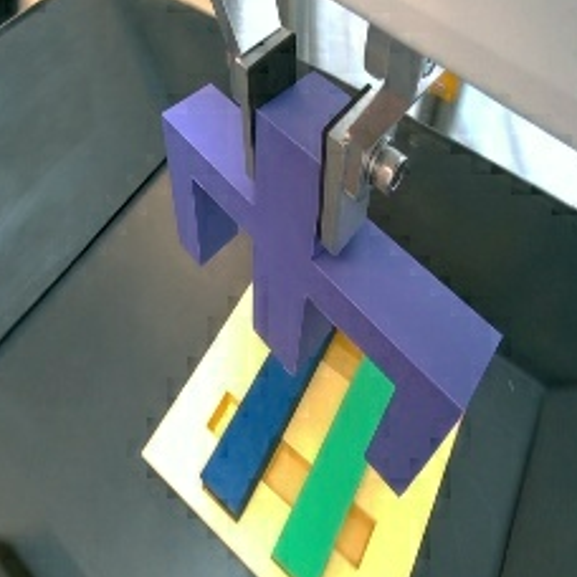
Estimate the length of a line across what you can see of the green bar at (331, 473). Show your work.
True size ≈ 3.6 cm
Edge pixels: (314, 465), (358, 485)
Size in pixels = √((358 − 314)² + (485 − 465)²) = 48 px
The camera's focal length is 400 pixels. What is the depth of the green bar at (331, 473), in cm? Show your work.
Depth = focal length × true size / size in pixels = 400 × 3.6 / 48 = 30.0 cm
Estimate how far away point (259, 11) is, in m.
0.128
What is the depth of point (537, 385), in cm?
43.1
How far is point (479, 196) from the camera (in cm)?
39.2
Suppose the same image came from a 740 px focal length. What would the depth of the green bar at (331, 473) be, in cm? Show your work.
Depth = focal length × true size / size in pixels = 740 × 3.6 / 48 = 55.5 cm
